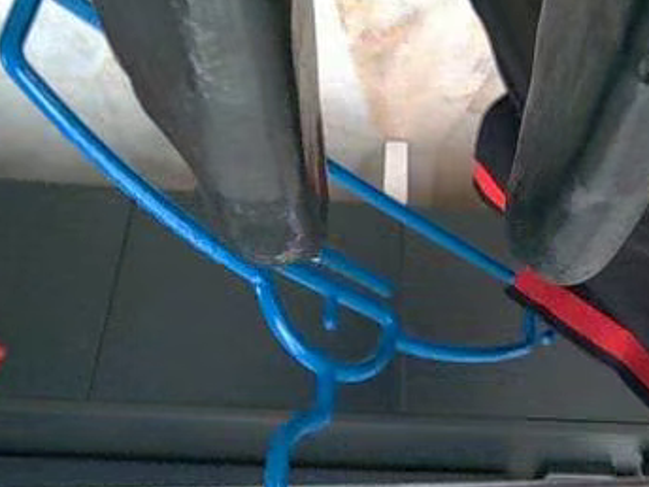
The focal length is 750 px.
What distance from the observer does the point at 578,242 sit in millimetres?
90

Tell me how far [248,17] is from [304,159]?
2.2 centimetres

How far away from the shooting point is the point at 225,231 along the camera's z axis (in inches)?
3.76

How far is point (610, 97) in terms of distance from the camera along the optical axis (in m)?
0.07

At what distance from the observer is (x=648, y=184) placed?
0.248 ft

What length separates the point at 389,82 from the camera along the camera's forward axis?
1037mm

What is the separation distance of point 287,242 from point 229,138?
0.96 inches

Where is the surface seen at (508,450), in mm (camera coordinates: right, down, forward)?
(210, 236, 829)

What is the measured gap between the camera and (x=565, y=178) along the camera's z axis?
82 millimetres

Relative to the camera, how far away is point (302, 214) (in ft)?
0.29

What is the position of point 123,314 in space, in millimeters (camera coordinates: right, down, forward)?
(-222, 80, 861)

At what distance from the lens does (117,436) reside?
850 millimetres

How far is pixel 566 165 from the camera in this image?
0.08 metres

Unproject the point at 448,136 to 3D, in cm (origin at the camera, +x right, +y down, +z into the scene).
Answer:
(18.1, -15.5, 110.1)
